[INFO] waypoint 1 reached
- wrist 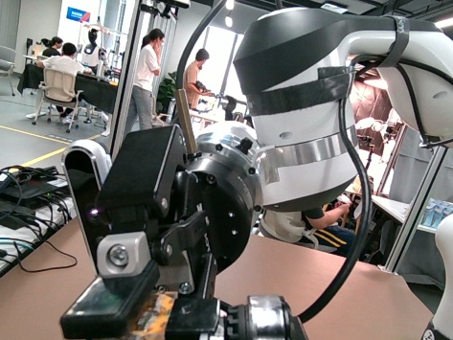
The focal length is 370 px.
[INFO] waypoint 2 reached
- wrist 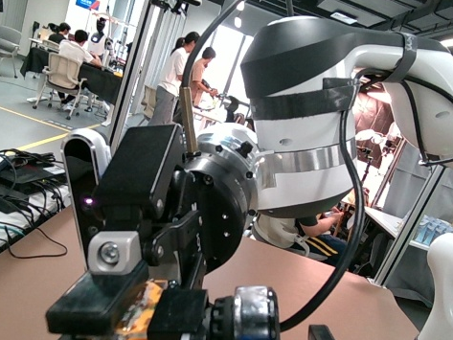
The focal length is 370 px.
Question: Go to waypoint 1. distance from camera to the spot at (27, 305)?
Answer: 74.7 centimetres

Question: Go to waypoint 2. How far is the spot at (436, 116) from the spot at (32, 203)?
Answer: 109.6 centimetres

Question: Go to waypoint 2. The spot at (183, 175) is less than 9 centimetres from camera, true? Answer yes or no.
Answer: no

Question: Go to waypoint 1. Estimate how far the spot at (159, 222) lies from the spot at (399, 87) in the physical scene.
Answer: 35.2 centimetres

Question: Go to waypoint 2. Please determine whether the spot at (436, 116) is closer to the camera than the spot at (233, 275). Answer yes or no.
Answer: yes

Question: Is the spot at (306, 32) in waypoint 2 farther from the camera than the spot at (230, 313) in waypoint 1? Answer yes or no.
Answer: yes

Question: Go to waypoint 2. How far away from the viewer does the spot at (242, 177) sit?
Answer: 31.0 centimetres

